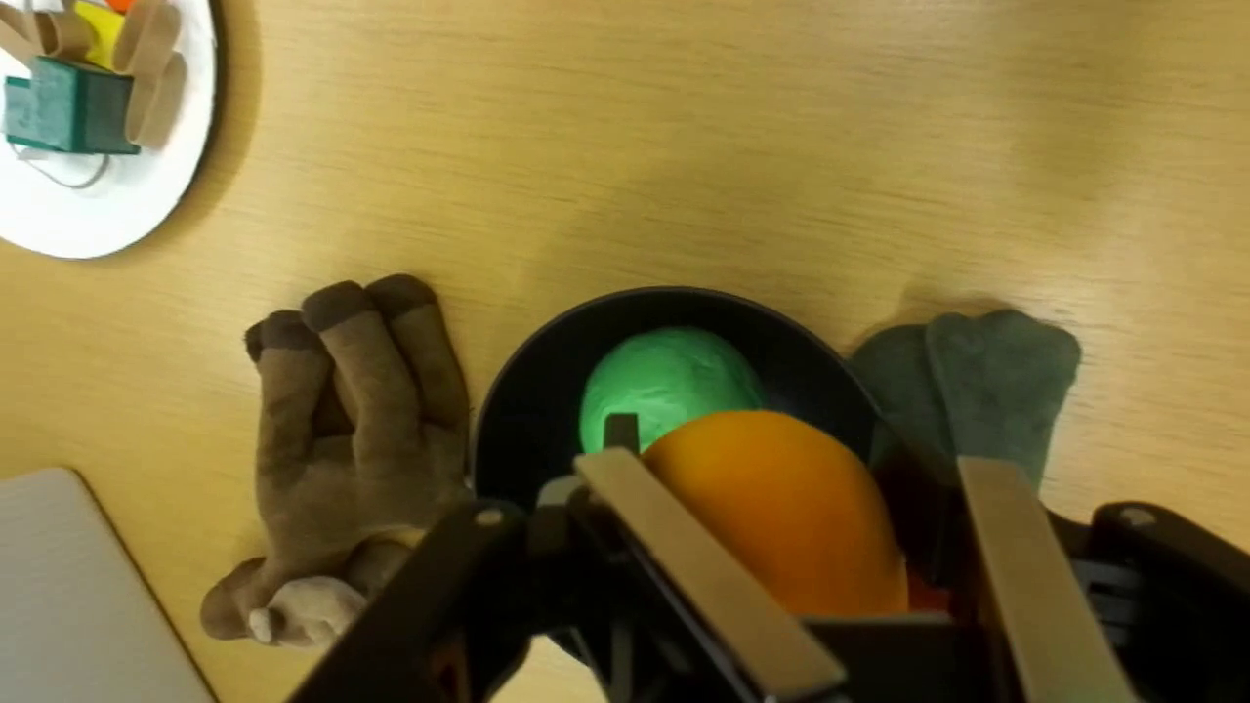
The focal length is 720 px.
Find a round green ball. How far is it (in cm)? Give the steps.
Position in the image: (673, 376)
Edge pixels: (579, 412), (744, 357)
Apparent size = √((744 - 579)² + (412 - 357)²) = 174 px
Real size ≈ 6.9 cm
Distance = focal length × real size / apparent size = 720 × 6.9 / 174 = 28.6 cm
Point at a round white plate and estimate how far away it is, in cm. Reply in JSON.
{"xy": [103, 227], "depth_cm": 39.0}
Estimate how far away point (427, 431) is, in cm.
33.6
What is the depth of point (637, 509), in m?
0.106
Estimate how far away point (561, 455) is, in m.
0.331
